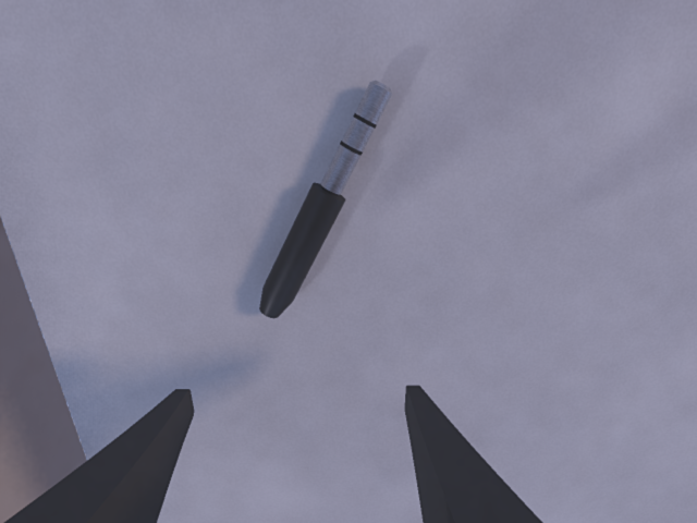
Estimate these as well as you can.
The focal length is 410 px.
Question: how far between the spot at pixel [339, 262] and the plug @ [321, 206]
[inches]
Answer: about 0.9 inches

Question: I need to know if the plug @ [321, 206] is closer than 7.4 inches to the camera. Answer yes or no.
Answer: yes

Question: For this image, determine the depth of the spot at pixel [207, 190]. [inches]
Answer: about 4.5 inches

Question: what is distance of the spot at pixel [339, 262] to the camera
[inches]
Answer: about 4.9 inches

Question: Looking at this photo, what's the depth of the spot at pixel [172, 320]? [inches]
Answer: about 5.1 inches

Question: How far is the spot at pixel [172, 320] from the spot at pixel [207, 190]? [inches]
Answer: about 1.8 inches

